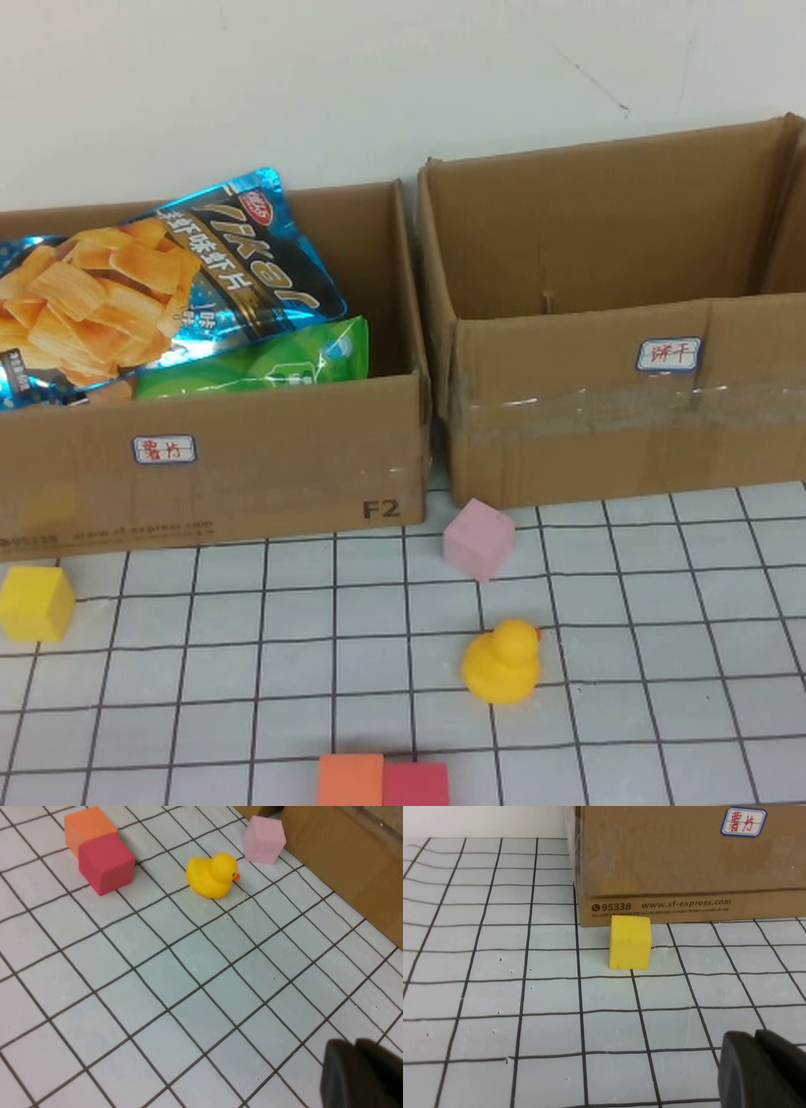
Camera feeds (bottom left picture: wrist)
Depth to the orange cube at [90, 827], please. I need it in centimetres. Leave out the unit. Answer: 35.4
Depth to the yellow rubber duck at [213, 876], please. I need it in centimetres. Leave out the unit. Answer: 37.8
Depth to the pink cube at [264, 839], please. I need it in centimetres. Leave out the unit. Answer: 41.4
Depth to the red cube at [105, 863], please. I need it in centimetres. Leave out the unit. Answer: 33.9
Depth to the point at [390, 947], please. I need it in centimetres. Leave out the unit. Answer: 43.7
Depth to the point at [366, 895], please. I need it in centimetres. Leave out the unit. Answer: 42.9
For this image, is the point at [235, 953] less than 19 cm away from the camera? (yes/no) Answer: no
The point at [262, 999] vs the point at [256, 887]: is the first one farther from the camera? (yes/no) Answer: no
